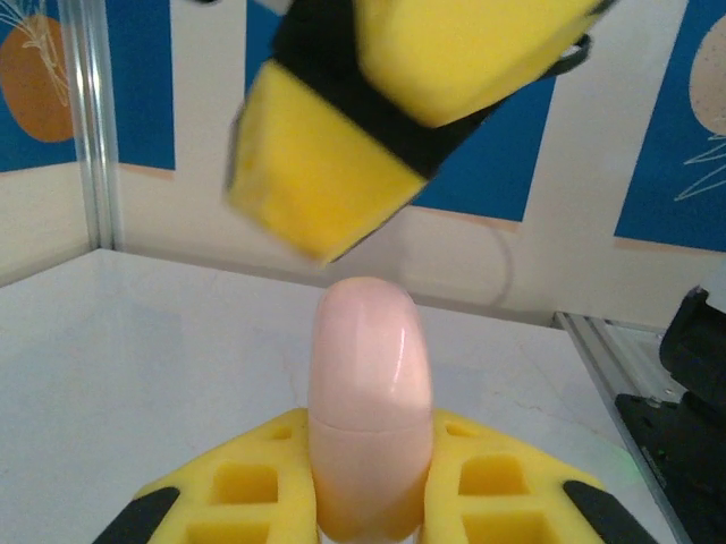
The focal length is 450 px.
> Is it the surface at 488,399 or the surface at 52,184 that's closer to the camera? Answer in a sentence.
The surface at 488,399 is in front.
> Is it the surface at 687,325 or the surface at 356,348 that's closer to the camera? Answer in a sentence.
The surface at 356,348 is in front.
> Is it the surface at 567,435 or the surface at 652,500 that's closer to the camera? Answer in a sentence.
The surface at 652,500 is in front.
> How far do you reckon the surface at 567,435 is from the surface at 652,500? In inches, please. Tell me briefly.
Roughly 3.0 inches.
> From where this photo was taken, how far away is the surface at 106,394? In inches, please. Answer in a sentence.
That's 15.1 inches.
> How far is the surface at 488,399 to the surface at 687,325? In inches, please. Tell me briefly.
Around 7.1 inches, point to point.
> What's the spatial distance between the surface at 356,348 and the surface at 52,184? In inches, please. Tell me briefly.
28.8 inches
